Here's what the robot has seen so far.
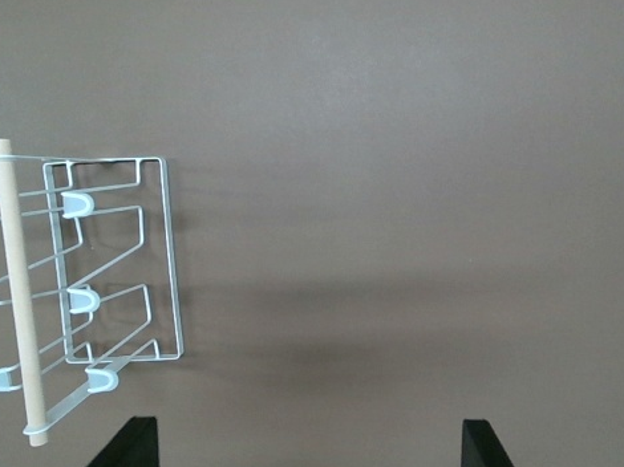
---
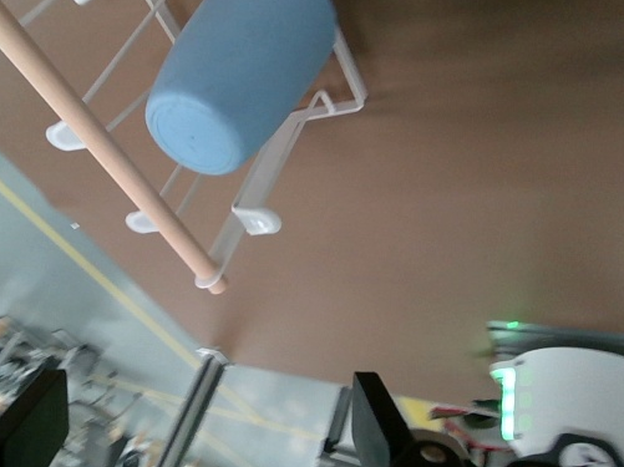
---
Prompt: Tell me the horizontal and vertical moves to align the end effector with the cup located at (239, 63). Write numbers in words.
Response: Right one centimetre and up twelve centimetres.

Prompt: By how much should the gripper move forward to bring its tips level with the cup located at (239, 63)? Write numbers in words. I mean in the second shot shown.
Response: Eight centimetres.

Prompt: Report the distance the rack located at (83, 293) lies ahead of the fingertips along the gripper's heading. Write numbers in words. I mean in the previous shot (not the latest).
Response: Twenty-six centimetres.

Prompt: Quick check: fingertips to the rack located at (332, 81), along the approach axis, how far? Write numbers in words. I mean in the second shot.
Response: Twenty-one centimetres.

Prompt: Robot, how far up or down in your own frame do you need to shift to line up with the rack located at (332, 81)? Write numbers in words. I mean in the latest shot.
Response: Up thirteen centimetres.

